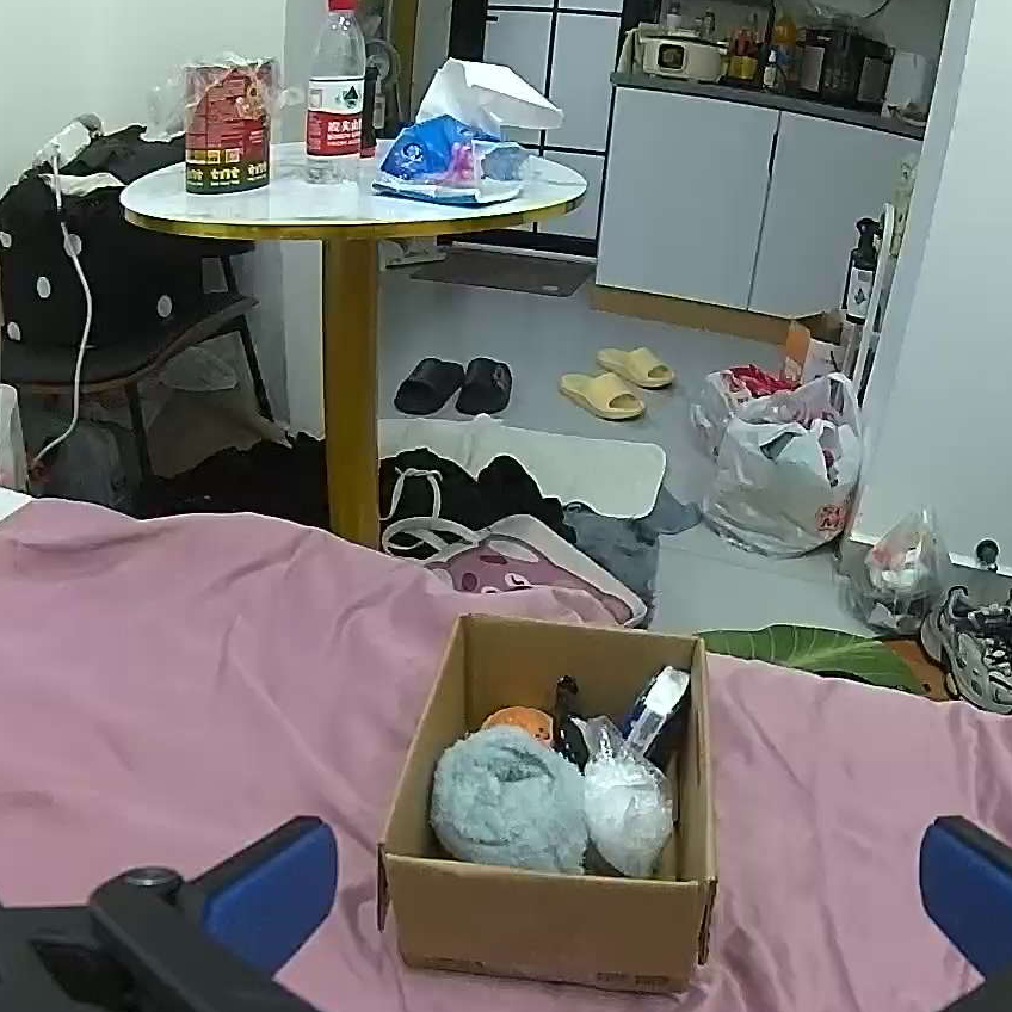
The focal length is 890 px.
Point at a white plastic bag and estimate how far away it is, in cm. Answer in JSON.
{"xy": [793, 449], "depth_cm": 148.0}
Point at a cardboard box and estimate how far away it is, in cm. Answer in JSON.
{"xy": [614, 933], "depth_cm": 39.2}
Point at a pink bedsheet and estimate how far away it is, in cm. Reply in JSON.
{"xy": [103, 691], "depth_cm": 54.4}
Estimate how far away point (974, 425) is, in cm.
141.3
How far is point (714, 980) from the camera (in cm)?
43.8
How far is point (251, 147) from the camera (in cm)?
78.5
